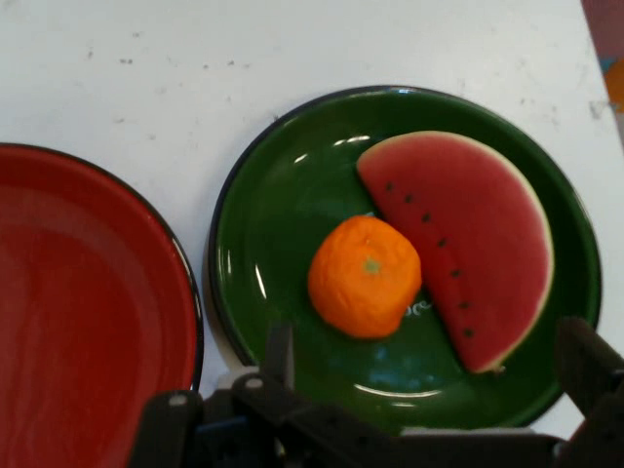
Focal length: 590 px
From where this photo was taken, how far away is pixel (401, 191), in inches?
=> 14.0 inches
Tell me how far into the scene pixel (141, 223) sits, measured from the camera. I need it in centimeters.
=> 32.8 centimeters
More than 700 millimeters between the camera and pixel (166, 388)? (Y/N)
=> N
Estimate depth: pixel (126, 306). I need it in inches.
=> 13.1 inches
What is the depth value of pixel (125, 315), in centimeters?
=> 33.1 centimeters
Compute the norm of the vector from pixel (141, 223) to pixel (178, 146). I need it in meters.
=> 0.078 meters
